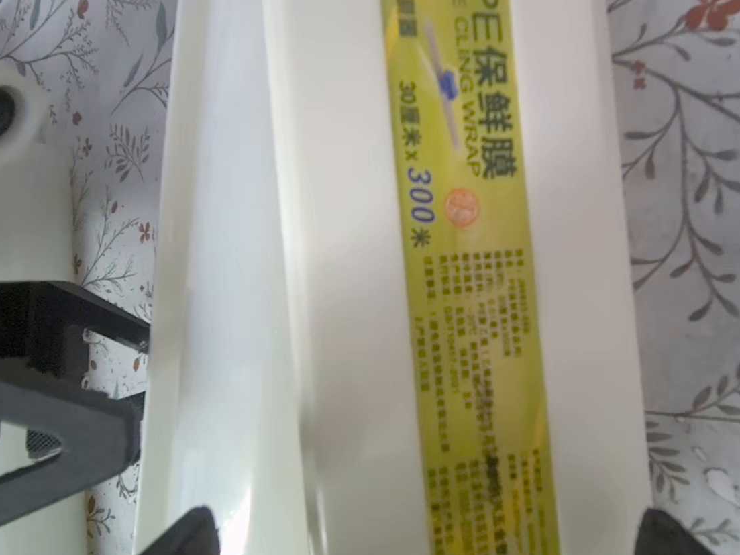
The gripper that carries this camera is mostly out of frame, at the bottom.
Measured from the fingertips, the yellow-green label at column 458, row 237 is 6.1 cm away.
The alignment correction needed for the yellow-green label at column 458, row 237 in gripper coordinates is 0.6 cm to the right and 5.0 cm up.
